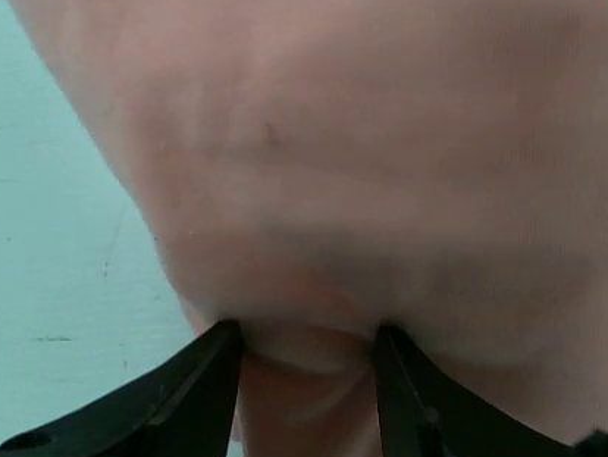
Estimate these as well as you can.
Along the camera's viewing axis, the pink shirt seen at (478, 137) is 5 in out.
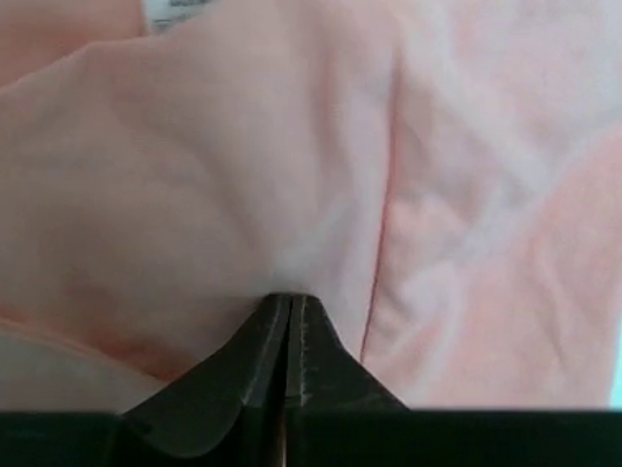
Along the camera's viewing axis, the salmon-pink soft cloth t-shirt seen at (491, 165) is 6 in out.
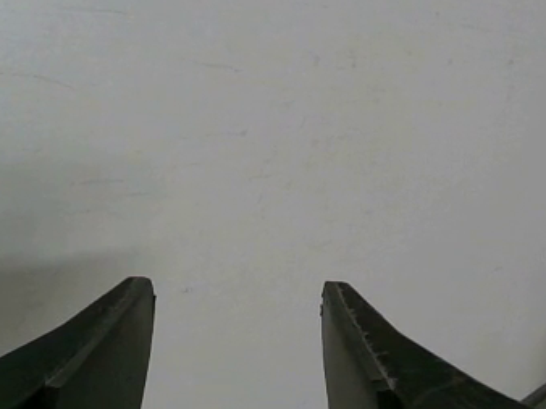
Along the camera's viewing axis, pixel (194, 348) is 10 in out.
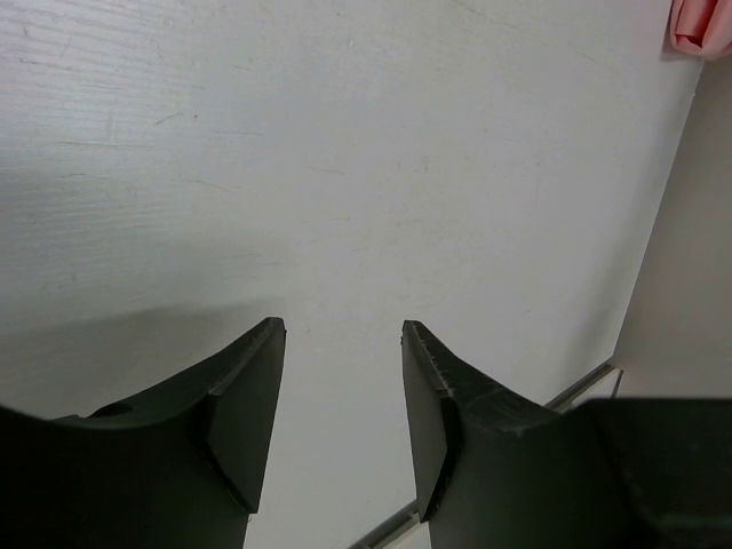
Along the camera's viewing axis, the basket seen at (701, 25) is 18 in out.
